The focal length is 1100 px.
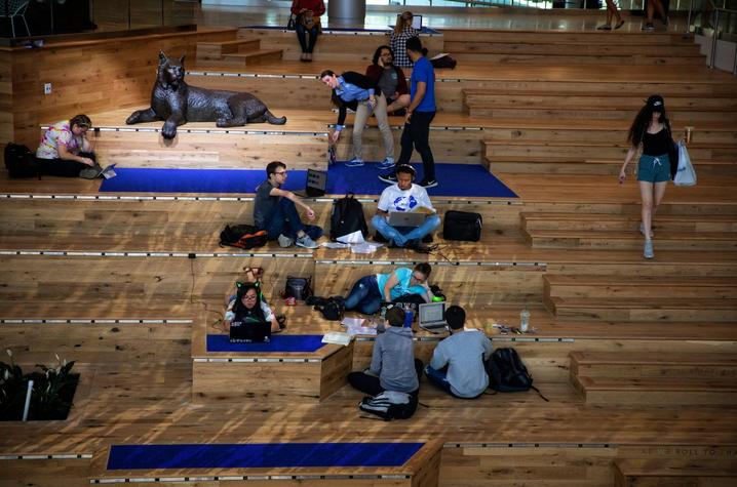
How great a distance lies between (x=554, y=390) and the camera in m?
9.45

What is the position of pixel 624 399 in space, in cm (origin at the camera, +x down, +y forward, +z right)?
(131, 924, 215)

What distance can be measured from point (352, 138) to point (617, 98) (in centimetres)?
362

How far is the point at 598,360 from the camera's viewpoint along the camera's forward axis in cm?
945

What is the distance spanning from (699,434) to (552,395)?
124 centimetres

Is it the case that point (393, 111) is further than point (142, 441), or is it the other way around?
point (393, 111)

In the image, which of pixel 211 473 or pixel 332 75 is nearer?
pixel 211 473

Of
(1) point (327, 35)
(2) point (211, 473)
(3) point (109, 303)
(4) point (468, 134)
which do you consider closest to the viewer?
(2) point (211, 473)

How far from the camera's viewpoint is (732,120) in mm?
13625

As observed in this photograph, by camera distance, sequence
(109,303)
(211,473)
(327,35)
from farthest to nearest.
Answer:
(327,35)
(109,303)
(211,473)

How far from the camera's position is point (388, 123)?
40.2ft

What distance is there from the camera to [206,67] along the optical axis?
1392cm

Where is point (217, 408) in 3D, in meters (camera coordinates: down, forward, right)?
(1.34, 8.93, -1.23)

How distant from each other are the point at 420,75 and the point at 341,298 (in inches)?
102

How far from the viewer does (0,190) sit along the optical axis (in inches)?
416

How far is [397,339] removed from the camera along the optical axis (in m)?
9.02

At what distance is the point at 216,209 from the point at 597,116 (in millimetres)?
5315

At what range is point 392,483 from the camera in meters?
7.93

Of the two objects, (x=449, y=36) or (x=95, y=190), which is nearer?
(x=95, y=190)

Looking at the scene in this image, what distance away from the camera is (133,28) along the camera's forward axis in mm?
13008

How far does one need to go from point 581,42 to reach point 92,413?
383 inches

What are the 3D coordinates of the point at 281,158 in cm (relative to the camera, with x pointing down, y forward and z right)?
(-93, 1194, -94)

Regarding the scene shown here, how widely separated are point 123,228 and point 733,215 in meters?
6.19
